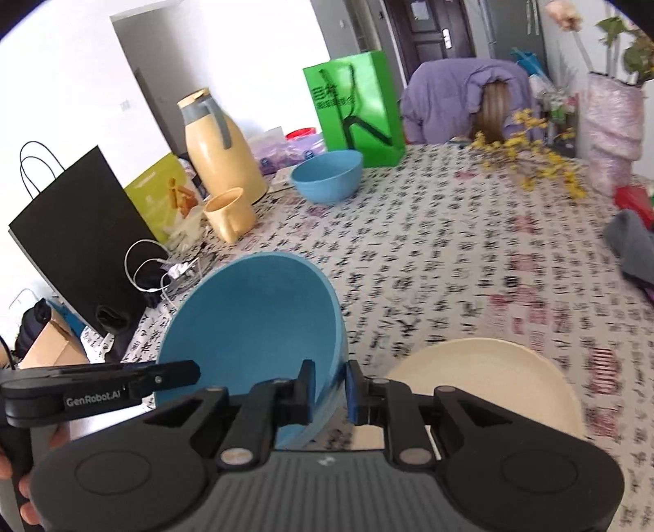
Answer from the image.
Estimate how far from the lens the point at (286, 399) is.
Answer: Somewhere near 9.4 cm.
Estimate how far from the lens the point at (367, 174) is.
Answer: Somewhere near 65.0 cm.
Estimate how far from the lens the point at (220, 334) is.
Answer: Somewhere near 21.7 cm.
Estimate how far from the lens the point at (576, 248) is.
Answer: Somewhere near 33.7 cm.
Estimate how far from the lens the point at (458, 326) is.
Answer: Somewhere near 32.6 cm.
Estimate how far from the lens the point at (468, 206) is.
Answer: Somewhere near 47.0 cm.
